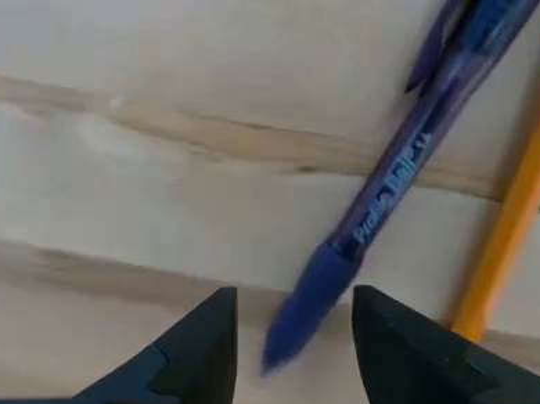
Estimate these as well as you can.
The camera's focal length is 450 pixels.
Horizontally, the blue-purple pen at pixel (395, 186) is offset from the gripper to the right.
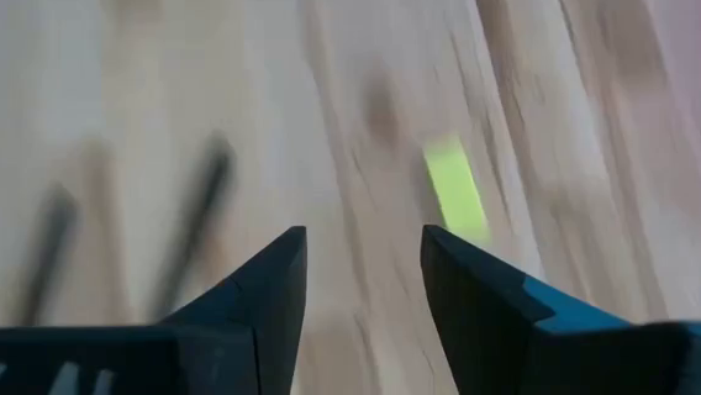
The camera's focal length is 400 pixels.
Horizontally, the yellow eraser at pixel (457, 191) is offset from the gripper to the right.
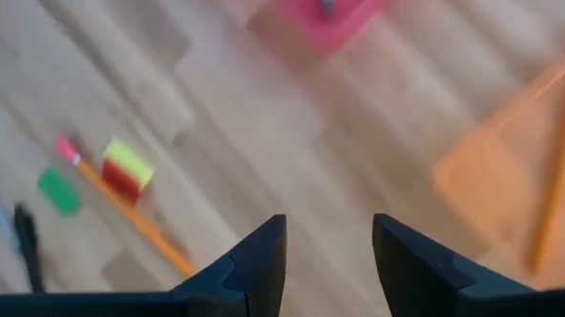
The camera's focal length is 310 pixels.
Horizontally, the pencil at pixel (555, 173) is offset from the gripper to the right.
